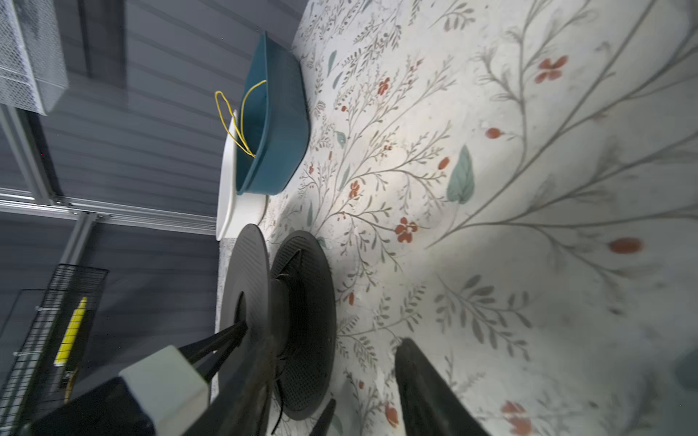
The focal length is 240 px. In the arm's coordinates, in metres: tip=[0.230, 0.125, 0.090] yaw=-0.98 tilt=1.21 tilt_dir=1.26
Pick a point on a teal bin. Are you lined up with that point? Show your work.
Teal bin: at (277, 128)
Going straight down, the gripper lands at: (457, 338)
Offset right in the picture ≈ -0.159 m
Offset up in the picture ≈ 0.213 m
Picture right, in the arm's axes = (cos(yaw), sin(yaw)) = (cos(-0.98), sin(-0.98)) = (0.557, -0.830)
Picture up, in the arm's axes = (-sin(yaw), cos(yaw)) = (0.830, 0.557)
Move = offset right · picture right + offset up · picture up = -0.159 · (0.557, -0.830) + 0.213 · (0.830, 0.557) = (0.088, 0.251) m
Target = tip + move = (0.230, 0.125) + (0.088, 0.251) = (0.318, 0.376) m
Length of the move = √(0.088² + 0.251²) = 0.266 m
Lined up (within 0.02 m)? 0.266 ≥ 0.02, so no
